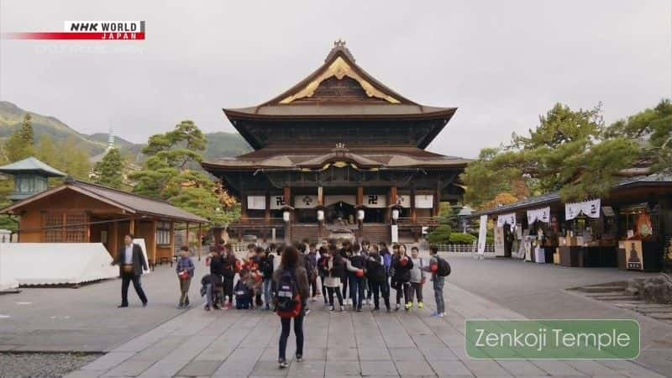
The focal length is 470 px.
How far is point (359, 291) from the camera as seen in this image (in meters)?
10.1

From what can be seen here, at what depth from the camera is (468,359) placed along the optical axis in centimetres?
623

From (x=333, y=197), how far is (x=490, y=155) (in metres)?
24.4

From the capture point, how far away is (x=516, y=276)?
15.5 metres

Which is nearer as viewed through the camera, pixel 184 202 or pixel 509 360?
pixel 509 360

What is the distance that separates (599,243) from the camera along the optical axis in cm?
1841

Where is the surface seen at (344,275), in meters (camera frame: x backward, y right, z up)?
(-10.02, 0.19, -1.84)

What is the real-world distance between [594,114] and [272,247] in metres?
30.6

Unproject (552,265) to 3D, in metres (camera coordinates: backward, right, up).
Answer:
(-19.33, 8.83, -3.14)

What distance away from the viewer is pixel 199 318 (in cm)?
921

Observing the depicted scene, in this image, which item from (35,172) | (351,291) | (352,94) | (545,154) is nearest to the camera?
(351,291)

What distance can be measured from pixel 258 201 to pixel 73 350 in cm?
3216

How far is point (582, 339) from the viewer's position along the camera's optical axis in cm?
738

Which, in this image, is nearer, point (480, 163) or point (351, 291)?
point (351, 291)

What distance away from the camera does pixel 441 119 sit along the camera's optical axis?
4072 centimetres

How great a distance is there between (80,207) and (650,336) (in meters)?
16.7

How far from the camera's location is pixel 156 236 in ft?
68.7

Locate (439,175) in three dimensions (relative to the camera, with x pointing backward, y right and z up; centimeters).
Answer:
(-3788, 830, 111)

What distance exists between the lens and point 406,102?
139ft

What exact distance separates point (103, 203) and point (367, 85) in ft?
97.9

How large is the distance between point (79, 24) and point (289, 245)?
409 inches

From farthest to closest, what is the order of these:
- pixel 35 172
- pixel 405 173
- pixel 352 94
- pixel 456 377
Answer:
1. pixel 352 94
2. pixel 405 173
3. pixel 35 172
4. pixel 456 377

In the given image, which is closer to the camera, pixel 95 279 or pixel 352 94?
pixel 95 279
